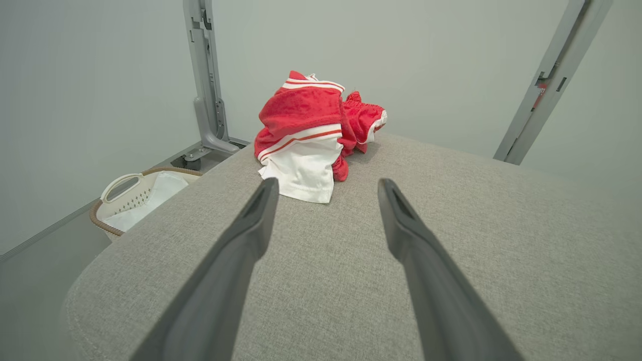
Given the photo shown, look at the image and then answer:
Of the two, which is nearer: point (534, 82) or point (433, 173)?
point (433, 173)

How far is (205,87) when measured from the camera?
2.851ft

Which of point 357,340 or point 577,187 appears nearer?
point 357,340

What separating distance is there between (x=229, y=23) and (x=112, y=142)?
19.87 inches

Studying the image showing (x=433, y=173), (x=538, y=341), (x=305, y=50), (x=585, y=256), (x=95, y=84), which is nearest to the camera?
(x=538, y=341)

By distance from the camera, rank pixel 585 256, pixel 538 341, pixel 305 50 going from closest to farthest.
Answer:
pixel 538 341
pixel 585 256
pixel 305 50

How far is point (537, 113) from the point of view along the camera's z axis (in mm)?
622

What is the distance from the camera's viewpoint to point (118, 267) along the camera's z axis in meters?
0.226

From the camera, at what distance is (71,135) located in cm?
54.8

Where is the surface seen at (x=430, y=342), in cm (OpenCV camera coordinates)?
(2.8, 4.4, 6.2)

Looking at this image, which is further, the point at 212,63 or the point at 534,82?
the point at 212,63

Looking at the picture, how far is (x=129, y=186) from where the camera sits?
649mm

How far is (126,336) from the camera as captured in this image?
182 mm

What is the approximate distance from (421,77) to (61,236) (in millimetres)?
1034

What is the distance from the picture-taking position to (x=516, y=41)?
0.564 metres

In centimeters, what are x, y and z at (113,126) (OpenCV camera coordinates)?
(-55.5, -12.6, 63.0)

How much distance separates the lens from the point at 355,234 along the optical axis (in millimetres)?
258

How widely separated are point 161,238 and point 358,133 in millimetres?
273

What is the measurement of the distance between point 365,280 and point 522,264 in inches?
6.50

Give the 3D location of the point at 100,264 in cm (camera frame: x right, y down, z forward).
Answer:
(-21.9, 9.0, 23.1)

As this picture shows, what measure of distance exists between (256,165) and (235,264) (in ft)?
1.002

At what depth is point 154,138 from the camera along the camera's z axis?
75.5 cm

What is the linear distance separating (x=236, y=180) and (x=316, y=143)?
12.5 centimetres
